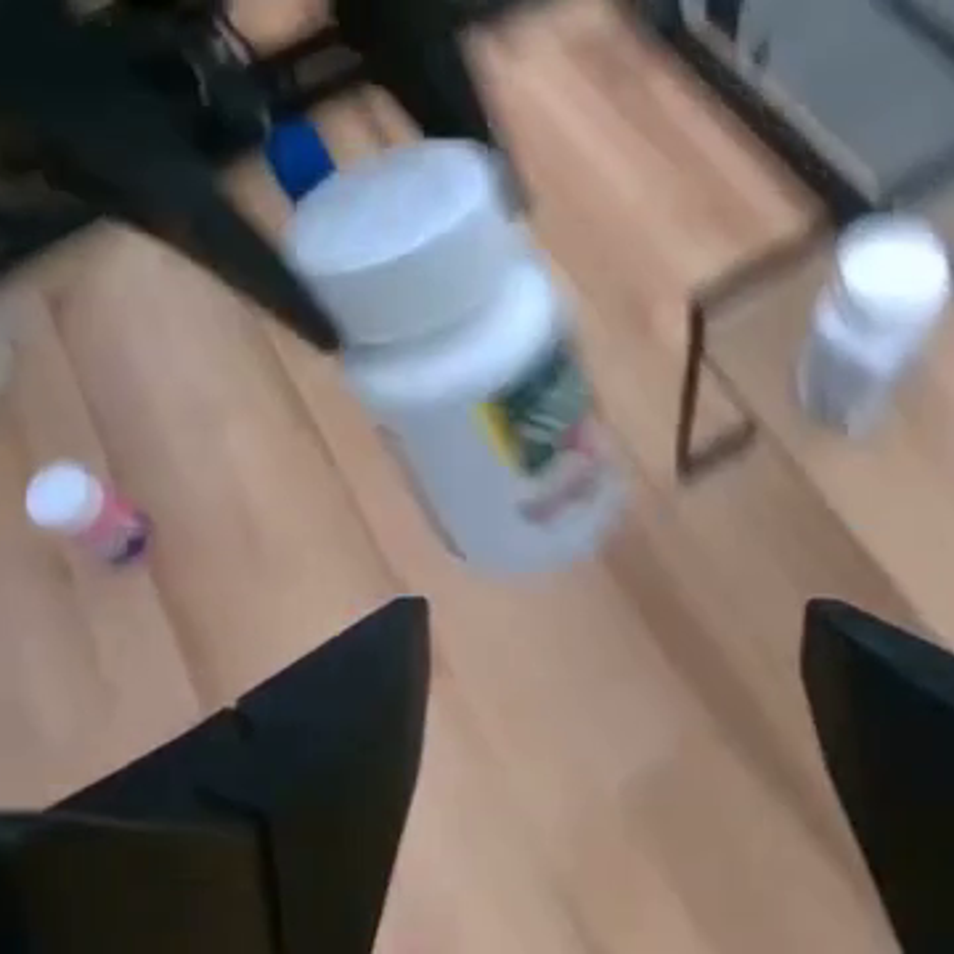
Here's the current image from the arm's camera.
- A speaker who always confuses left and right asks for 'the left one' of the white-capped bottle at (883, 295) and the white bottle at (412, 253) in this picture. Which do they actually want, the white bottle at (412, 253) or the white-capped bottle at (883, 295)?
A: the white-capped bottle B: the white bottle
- A
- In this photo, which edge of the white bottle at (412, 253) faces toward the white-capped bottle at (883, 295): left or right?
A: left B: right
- B
